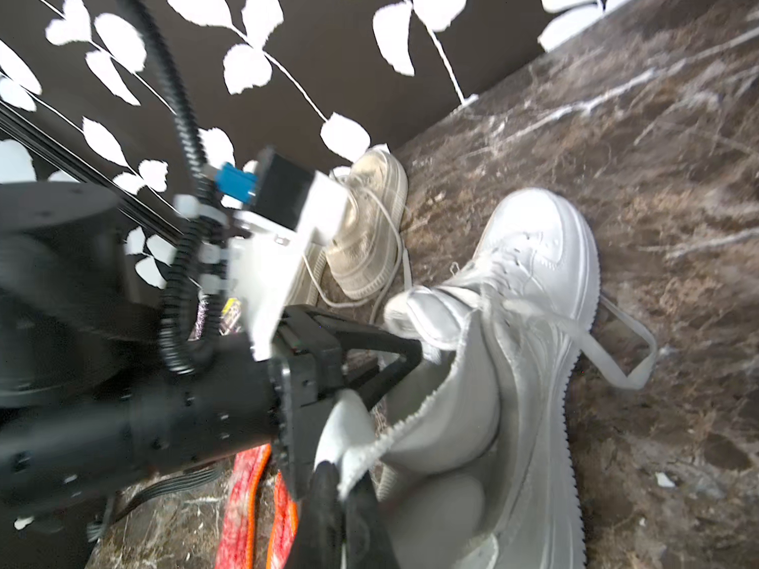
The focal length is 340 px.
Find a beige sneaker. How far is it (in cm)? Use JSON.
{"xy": [360, 253], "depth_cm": 40.6}
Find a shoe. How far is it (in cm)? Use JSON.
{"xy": [512, 312], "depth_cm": 19.6}
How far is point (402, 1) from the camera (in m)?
0.455
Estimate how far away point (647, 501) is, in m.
0.186
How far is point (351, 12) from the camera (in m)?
0.474
